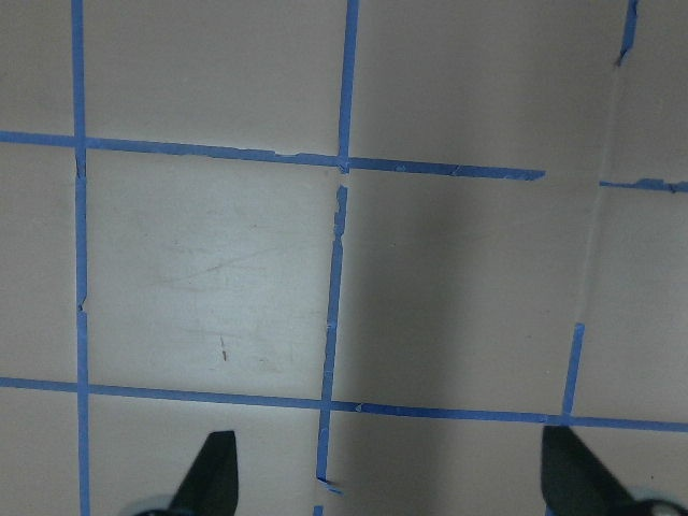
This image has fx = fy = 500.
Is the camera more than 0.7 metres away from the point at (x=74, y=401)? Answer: no
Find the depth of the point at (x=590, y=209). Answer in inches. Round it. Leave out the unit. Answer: 18
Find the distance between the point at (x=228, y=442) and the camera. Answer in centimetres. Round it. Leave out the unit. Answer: 14
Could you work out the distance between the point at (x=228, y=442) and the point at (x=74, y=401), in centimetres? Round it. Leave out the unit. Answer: 43
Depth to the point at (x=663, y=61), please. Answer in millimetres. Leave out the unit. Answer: 439
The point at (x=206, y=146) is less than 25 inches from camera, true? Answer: yes
